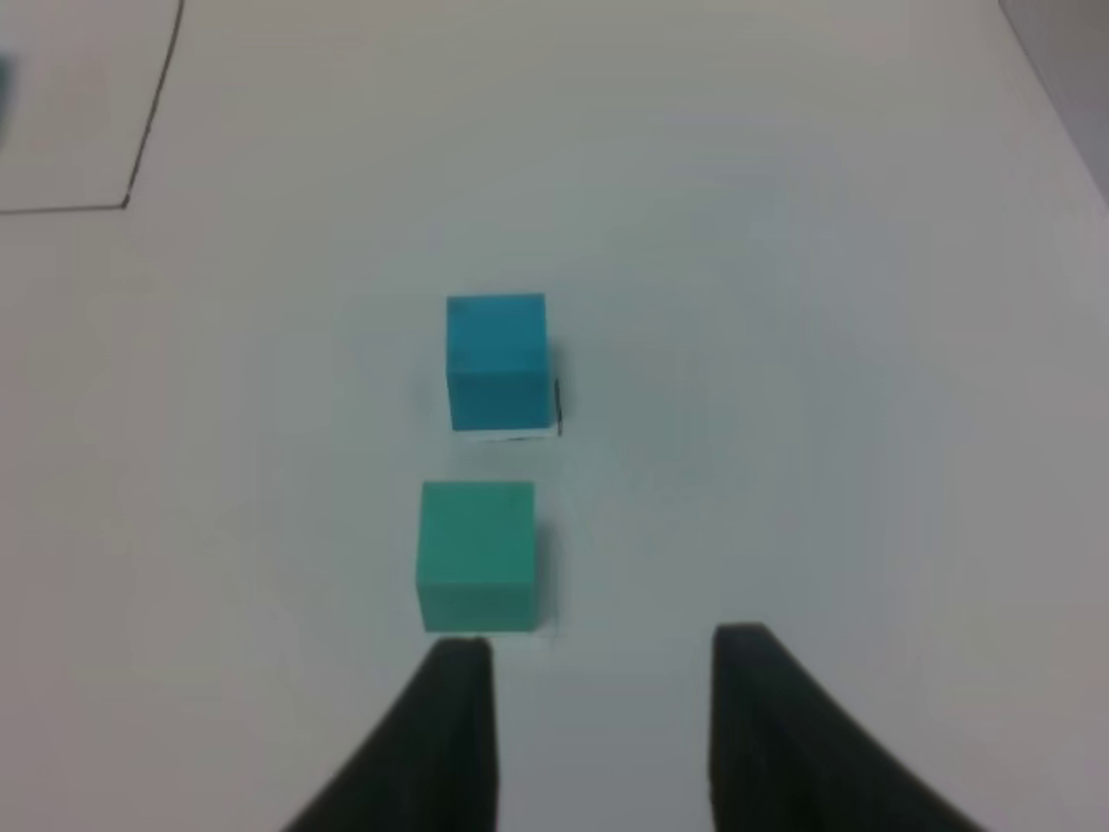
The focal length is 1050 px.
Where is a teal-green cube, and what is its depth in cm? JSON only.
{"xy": [477, 555], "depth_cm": 36.1}
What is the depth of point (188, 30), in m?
0.61
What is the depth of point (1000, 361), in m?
0.47
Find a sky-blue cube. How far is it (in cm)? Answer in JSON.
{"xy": [498, 359], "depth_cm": 41.0}
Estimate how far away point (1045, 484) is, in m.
0.43
